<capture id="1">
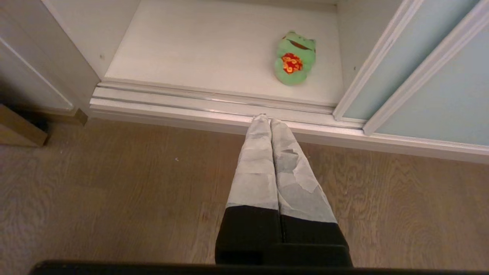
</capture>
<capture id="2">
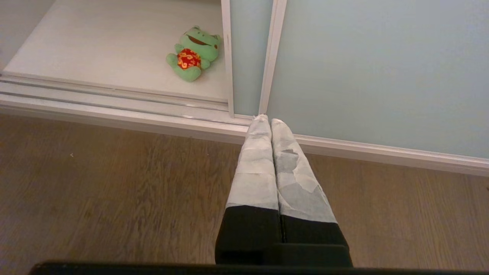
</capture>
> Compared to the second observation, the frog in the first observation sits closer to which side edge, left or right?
right
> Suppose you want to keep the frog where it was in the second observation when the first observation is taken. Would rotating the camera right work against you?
no
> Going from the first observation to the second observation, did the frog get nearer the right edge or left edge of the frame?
left edge
